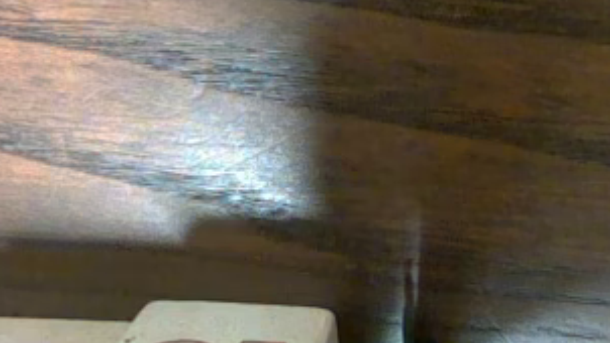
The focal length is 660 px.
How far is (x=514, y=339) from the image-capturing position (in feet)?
0.30

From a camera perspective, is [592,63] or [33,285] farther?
[33,285]

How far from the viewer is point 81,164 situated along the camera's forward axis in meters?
0.10

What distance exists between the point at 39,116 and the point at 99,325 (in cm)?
3.4

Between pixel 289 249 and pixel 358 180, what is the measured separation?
1.5 cm

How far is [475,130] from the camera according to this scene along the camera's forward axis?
81mm

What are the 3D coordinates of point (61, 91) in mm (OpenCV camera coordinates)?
(-33, -11, 93)

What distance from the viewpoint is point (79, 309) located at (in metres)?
0.11

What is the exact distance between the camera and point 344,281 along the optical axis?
9.4 centimetres

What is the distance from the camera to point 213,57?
0.282 feet

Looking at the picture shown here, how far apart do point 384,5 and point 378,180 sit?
2.3 centimetres

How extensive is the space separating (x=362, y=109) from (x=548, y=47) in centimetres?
2.4

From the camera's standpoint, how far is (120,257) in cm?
10.1

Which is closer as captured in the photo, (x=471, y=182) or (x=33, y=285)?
(x=471, y=182)

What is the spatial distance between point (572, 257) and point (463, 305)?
0.65 inches

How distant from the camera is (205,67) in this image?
0.09 meters

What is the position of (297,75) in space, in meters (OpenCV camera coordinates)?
(-0.001, -0.012, 0.084)

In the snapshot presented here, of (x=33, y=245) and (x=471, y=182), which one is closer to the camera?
(x=471, y=182)

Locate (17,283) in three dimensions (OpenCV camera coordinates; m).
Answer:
(-0.045, 0.018, 0.108)

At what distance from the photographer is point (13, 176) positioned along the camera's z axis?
0.10 metres
